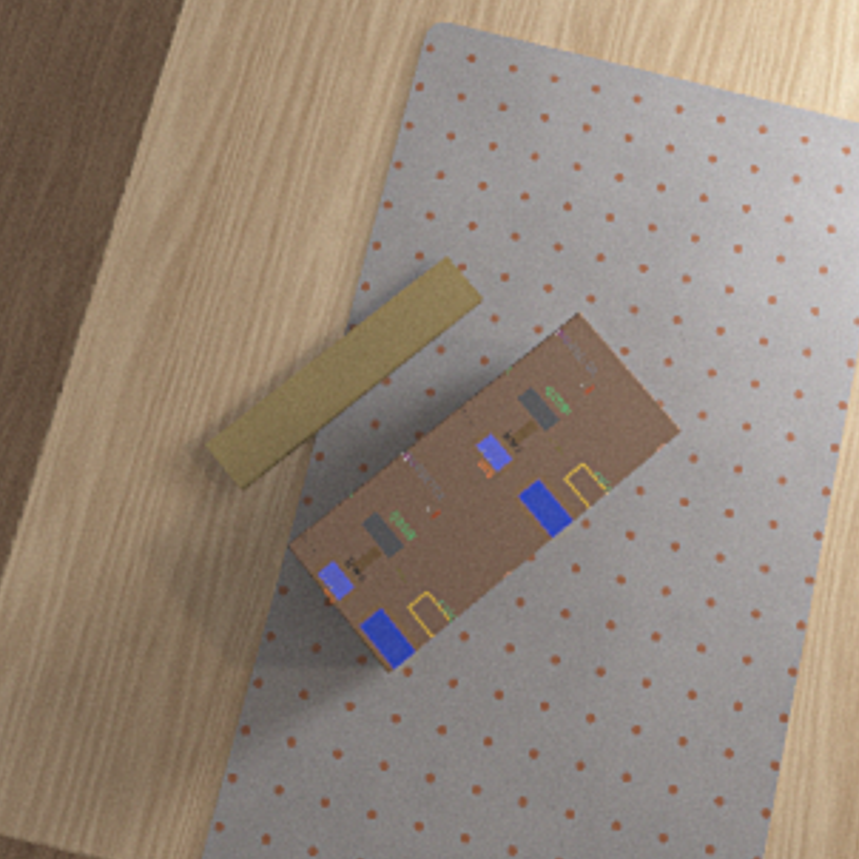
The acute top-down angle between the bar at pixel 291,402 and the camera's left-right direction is 39°.
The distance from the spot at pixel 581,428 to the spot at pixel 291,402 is 5.2 inches.
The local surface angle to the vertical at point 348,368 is 90°.
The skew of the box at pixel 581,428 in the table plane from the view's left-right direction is 39°.
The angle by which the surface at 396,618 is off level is 0°.
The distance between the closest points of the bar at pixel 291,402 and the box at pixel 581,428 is 1.5 inches.
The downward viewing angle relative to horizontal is 79°.
